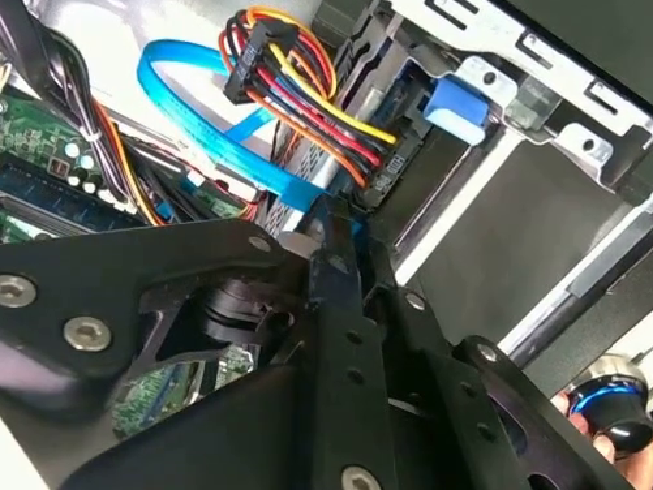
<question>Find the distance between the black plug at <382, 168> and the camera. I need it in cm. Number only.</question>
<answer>15.2</answer>
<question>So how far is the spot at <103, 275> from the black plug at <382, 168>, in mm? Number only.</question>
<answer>94</answer>
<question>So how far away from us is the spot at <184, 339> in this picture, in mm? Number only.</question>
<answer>101</answer>
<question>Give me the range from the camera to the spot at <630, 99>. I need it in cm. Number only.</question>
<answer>12.9</answer>
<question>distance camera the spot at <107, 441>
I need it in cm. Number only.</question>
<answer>6.6</answer>
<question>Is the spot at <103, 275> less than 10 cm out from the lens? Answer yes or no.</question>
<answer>Yes</answer>
